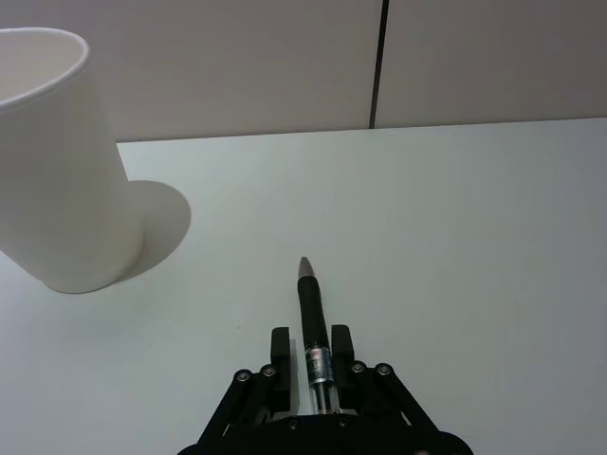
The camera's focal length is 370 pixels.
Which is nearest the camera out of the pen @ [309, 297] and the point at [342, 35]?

pen @ [309, 297]

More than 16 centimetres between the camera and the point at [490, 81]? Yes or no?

yes

